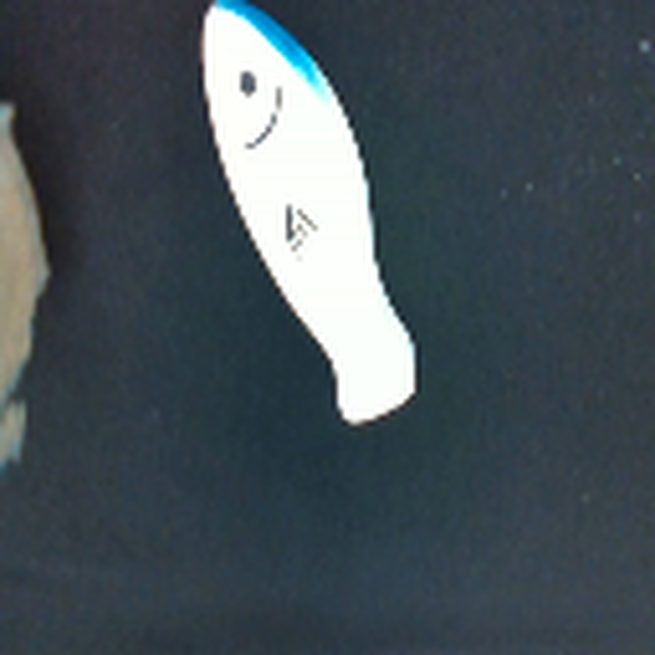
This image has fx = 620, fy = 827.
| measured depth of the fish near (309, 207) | 17.6 cm |
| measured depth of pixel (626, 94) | 17.9 cm |
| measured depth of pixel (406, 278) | 20.1 cm |
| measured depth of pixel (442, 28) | 17.1 cm |
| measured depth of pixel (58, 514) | 24.0 cm |
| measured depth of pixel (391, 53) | 17.3 cm |
